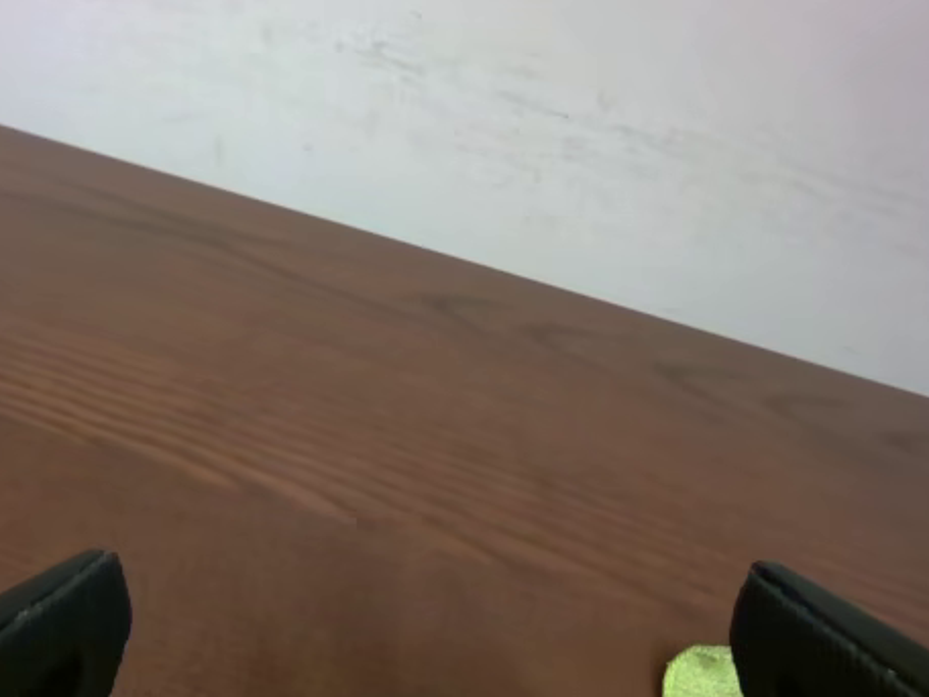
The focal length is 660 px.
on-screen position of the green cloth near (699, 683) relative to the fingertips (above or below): below
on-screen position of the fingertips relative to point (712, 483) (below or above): below
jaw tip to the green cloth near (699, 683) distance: 25.8 centimetres
